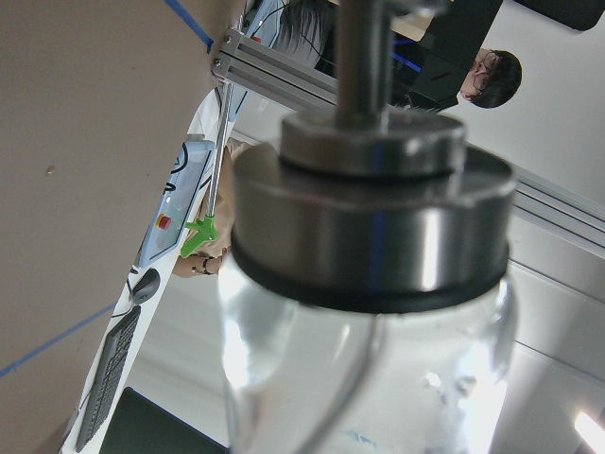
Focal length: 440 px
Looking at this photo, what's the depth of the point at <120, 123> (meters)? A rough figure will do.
0.44 m
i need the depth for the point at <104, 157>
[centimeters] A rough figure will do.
44 cm
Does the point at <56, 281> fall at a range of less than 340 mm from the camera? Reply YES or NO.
NO
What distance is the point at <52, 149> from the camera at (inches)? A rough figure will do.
14 in
